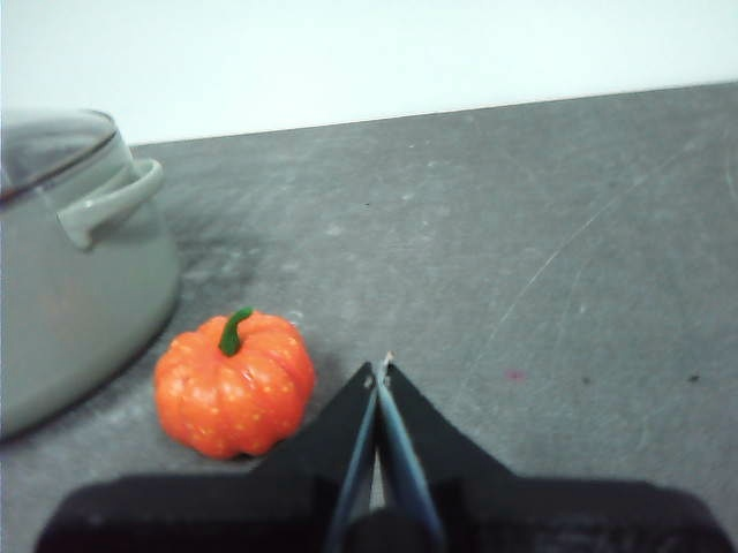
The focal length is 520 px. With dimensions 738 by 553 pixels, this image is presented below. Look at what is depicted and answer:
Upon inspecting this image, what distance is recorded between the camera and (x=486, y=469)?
8.1 centimetres

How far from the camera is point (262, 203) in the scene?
1.848 feet

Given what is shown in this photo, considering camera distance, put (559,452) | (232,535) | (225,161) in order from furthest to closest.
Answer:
(225,161)
(559,452)
(232,535)

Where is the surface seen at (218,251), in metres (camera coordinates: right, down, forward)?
(-0.148, -0.021, 0.483)

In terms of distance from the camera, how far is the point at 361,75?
0.734 meters

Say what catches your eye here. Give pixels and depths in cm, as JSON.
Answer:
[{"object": "pumpkin", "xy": [234, 386], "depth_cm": 25.3}]

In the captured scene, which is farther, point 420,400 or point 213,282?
point 213,282

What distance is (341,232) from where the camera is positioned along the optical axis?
474 mm

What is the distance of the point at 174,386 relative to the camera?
10.13 inches

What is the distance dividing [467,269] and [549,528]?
34.2 centimetres

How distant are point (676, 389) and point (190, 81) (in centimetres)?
75.8

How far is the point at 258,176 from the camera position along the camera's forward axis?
2.069ft

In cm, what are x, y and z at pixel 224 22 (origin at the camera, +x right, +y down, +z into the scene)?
(-21.4, -35.1, 72.6)

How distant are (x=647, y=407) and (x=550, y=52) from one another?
0.551 meters

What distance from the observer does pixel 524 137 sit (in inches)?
23.45

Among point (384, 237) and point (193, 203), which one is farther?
point (193, 203)

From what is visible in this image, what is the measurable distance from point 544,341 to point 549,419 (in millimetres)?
60

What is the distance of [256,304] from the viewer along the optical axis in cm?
39.6
